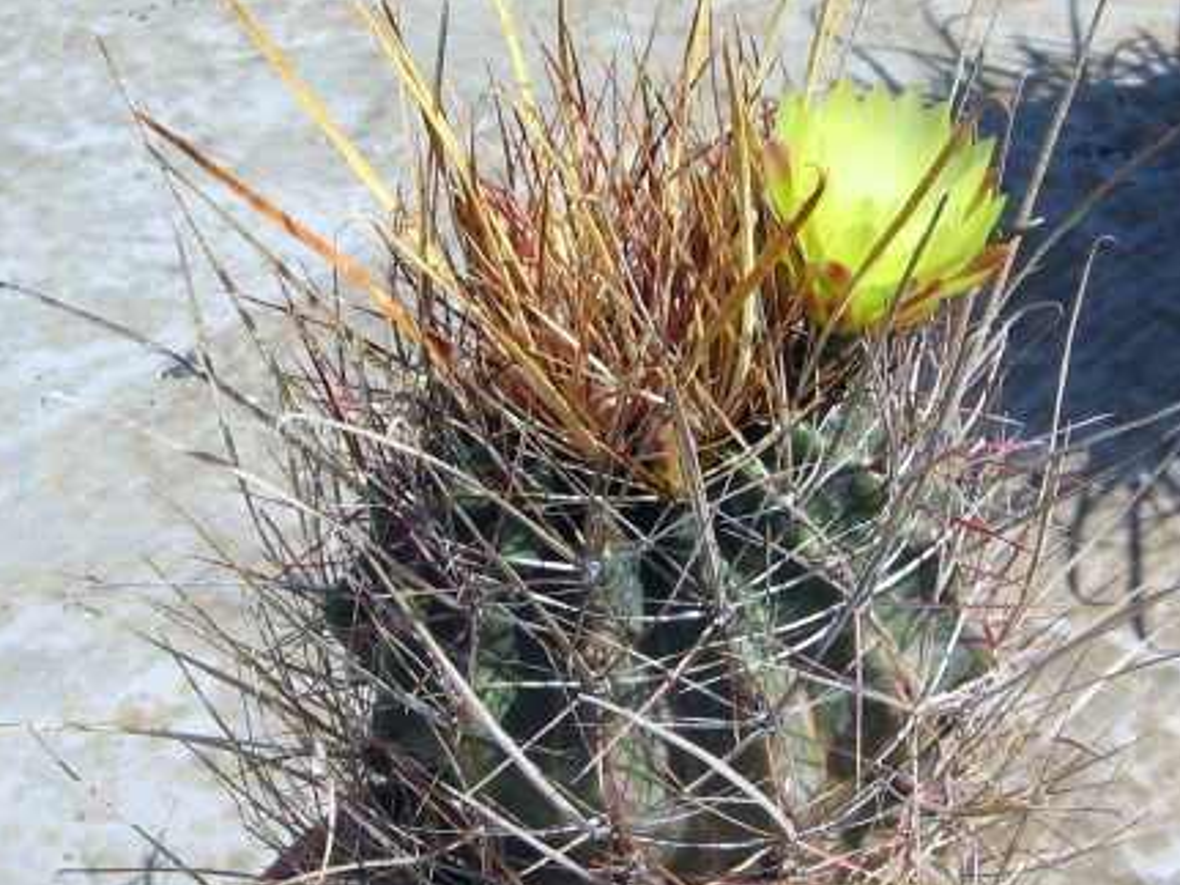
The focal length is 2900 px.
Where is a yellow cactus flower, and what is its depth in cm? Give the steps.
Pixel: (874, 201)
Edges: (792, 94), (943, 300)
Size in the image = sqrt((943 - 792)^2 + (300 - 94)^2) = 255 px
True size ≈ 4.4 cm
Distance from the camera = focal length * true size / size in the image = 2900 * 4.4 / 255 = 50.0 cm
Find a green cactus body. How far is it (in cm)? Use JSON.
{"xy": [666, 779], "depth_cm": 51.7}
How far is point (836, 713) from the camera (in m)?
0.525
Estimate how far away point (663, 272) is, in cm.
51.1
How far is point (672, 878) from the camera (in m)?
0.514
